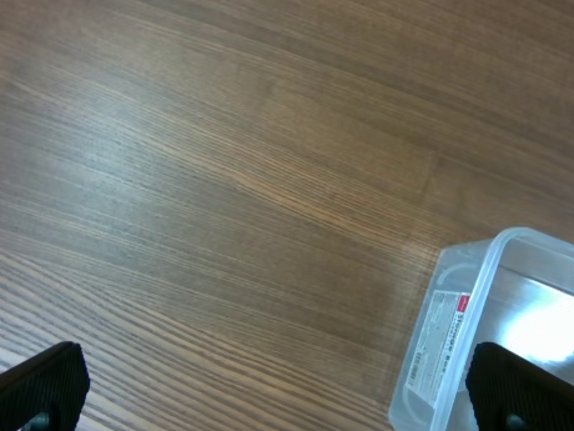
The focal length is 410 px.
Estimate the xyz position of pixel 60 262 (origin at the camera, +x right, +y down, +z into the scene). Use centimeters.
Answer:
(-18.4, 3.9, 32.5)

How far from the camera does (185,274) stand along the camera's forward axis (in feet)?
1.097

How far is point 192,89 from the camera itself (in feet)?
1.153

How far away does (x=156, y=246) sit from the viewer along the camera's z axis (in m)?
0.334

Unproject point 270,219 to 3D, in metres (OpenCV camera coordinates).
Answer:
(-0.015, 0.003, 0.347)

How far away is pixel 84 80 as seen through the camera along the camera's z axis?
13.48 inches

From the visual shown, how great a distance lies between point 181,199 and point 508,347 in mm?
314

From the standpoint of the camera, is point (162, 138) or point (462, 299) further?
point (162, 138)

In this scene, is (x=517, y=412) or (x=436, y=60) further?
(x=436, y=60)

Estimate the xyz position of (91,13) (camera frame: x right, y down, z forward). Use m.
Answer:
(-0.170, -0.176, 0.349)

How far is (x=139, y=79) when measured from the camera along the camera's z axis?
347 mm

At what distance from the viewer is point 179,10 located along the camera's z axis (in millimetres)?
358

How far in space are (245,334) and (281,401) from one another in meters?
0.063

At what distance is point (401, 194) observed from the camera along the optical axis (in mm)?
362

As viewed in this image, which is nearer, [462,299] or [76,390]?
[76,390]

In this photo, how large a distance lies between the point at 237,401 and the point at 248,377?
2.1cm

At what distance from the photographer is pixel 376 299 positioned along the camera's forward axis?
0.350 metres

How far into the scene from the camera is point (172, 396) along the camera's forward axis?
1.062ft

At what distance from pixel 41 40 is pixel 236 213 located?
223 millimetres

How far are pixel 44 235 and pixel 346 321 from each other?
260 millimetres

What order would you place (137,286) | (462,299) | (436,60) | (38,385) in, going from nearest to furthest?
(38,385)
(462,299)
(137,286)
(436,60)

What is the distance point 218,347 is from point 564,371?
30.8 cm

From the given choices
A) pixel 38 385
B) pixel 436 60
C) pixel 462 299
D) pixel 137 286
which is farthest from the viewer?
pixel 436 60
